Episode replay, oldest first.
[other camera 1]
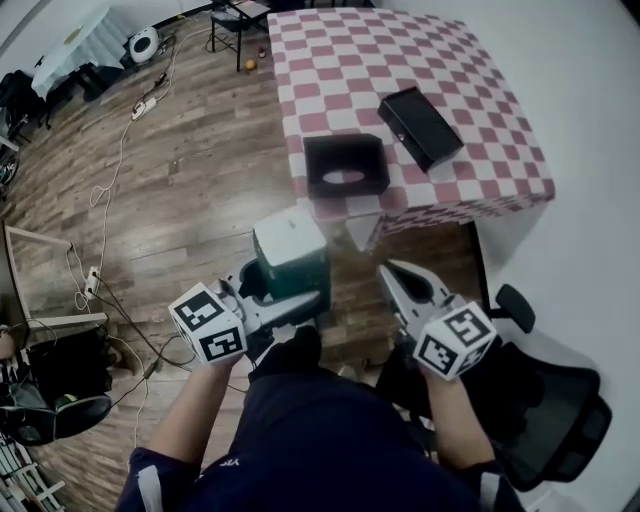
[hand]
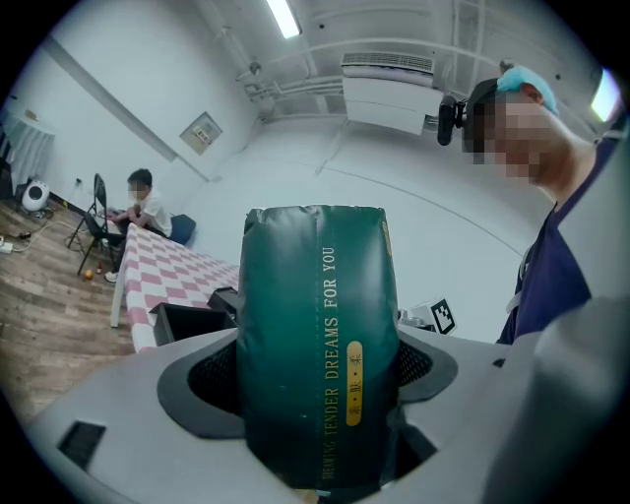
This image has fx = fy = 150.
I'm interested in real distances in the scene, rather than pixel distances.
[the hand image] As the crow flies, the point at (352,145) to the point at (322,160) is 0.4 metres.
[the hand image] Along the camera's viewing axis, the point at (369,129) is 1.5 metres out.
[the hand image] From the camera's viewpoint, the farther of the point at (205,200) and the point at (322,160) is the point at (205,200).
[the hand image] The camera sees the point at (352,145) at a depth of 1.5 metres.
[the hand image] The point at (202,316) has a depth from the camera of 0.3 metres.
